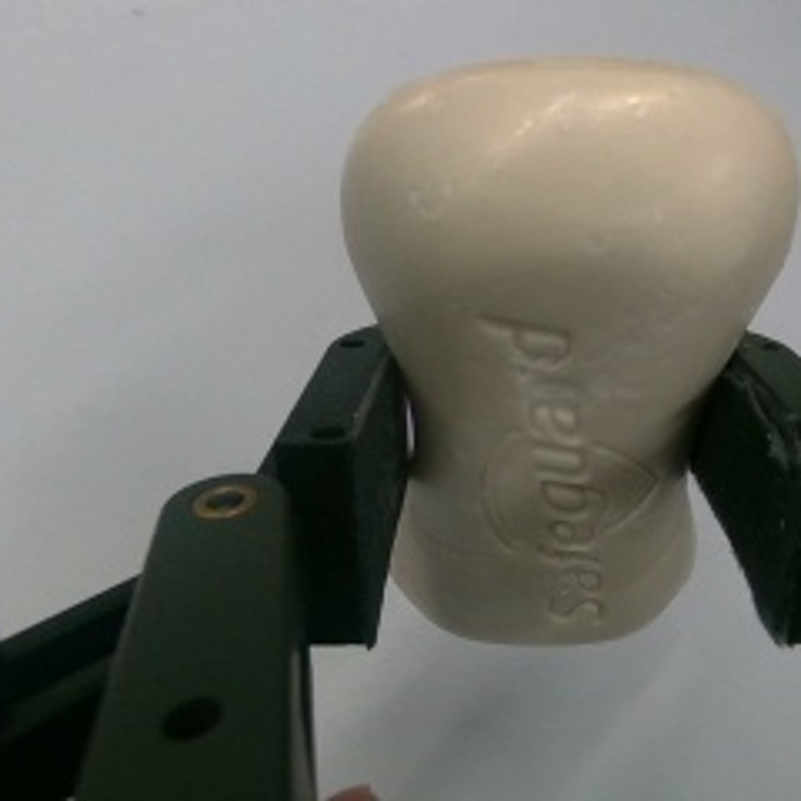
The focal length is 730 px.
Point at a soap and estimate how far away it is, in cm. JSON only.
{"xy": [569, 188], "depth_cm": 7.7}
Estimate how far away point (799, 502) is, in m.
0.078
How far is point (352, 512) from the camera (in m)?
0.078
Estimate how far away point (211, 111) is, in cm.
23.1
